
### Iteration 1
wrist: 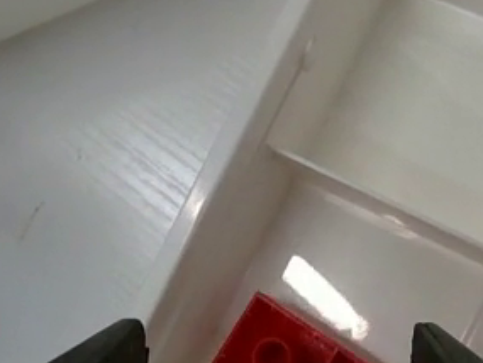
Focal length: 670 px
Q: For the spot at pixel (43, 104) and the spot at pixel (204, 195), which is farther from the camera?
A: the spot at pixel (43, 104)
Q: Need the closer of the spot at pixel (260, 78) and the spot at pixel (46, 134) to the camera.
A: the spot at pixel (260, 78)
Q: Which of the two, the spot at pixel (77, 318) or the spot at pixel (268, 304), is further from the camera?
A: the spot at pixel (77, 318)
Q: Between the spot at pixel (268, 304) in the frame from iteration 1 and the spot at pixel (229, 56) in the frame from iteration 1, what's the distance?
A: 10.3 cm
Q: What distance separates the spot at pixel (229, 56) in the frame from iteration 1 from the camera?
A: 26.5 cm

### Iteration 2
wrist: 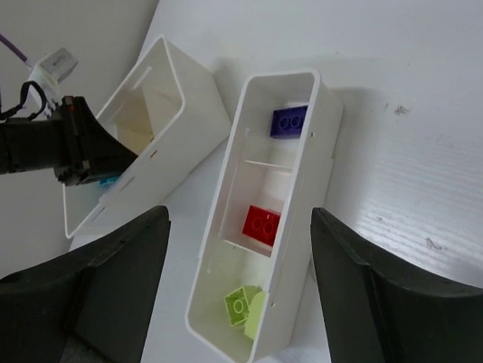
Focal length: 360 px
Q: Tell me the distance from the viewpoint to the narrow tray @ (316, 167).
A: 32.3 cm
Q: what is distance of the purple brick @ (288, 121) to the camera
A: 38.2 cm
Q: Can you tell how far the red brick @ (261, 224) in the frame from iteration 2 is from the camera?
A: 36.3 cm

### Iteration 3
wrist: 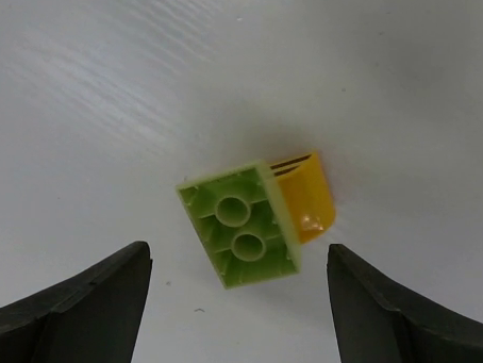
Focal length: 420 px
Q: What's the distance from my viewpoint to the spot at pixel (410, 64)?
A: 15.7 cm

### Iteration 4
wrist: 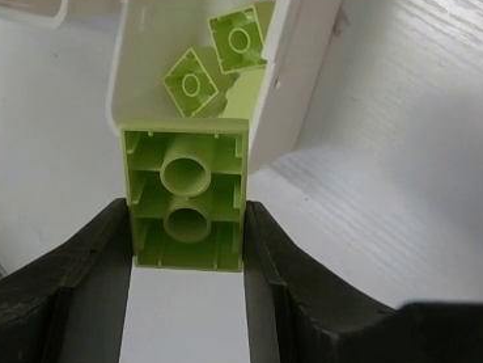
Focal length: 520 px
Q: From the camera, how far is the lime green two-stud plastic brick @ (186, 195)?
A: 13.2 cm
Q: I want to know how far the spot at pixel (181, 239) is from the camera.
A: 13.8 cm
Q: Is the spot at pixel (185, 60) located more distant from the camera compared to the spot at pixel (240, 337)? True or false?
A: false

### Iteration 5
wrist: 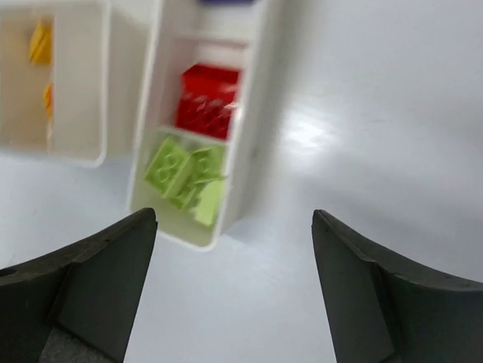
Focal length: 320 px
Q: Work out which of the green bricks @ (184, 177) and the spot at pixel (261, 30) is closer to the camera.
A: the spot at pixel (261, 30)
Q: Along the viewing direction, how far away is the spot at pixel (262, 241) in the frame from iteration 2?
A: 36.0 cm
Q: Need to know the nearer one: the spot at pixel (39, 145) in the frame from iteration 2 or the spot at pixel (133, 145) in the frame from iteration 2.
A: the spot at pixel (39, 145) in the frame from iteration 2
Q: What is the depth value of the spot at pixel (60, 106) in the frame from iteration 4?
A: 40.7 cm
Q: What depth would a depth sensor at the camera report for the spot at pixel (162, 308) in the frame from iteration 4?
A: 38.5 cm
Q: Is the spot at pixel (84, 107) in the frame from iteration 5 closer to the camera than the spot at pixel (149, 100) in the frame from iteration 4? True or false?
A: false
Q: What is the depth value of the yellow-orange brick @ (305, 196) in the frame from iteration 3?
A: 16.6 cm
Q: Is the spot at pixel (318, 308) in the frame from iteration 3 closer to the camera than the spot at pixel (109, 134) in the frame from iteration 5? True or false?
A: true
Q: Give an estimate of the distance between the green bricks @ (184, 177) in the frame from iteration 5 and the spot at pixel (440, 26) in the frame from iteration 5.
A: 25.3 cm
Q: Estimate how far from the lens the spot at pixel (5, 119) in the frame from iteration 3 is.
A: 19.3 cm
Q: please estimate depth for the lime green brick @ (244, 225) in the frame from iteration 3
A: 15.4 cm
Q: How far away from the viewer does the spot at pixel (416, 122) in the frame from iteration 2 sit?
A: 30.0 cm
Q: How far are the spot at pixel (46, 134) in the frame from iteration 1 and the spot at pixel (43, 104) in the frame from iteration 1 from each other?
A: 1.3 cm
